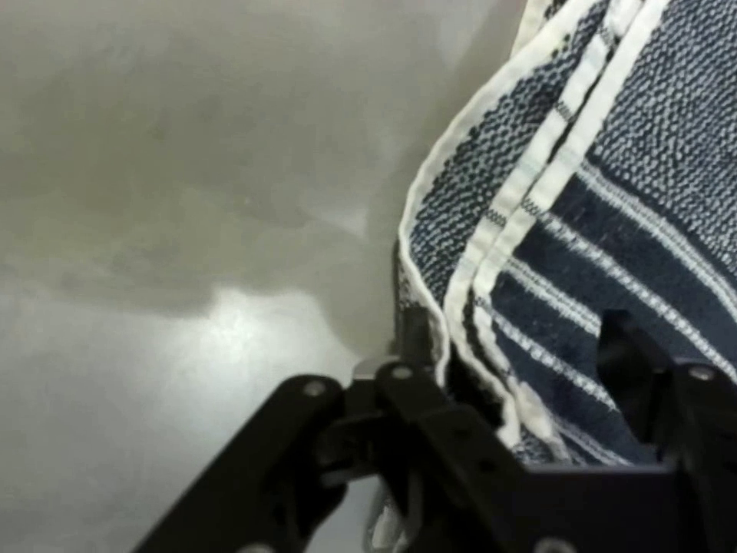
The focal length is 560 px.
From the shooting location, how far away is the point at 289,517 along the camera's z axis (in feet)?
0.313

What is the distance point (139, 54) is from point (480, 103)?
0.093 metres

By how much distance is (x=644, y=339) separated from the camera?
138 mm

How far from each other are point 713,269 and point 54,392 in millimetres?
219

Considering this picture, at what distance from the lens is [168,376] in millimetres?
166

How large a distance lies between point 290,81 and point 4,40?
64mm

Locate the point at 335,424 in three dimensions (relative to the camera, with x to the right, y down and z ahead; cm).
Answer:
(-0.6, 2.9, 11.1)

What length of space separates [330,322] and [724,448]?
12.1cm

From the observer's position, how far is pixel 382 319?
194mm

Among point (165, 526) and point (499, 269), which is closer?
point (165, 526)

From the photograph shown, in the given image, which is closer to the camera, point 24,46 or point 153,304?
point 24,46

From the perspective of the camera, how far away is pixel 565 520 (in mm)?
73

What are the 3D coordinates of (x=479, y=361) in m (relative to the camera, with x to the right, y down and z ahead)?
(0.035, 0.027, 0.176)

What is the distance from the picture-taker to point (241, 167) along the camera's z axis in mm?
158

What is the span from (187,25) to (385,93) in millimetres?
57

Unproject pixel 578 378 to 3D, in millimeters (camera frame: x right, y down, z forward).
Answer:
(74, 36, 192)

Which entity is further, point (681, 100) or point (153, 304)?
point (681, 100)

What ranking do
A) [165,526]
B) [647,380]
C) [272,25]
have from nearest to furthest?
[165,526], [647,380], [272,25]

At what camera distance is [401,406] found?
11.2cm

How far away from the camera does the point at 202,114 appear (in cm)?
15.0

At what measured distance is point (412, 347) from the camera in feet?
0.471

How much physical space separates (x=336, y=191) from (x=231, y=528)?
109 mm

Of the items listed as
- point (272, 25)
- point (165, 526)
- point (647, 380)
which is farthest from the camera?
point (272, 25)
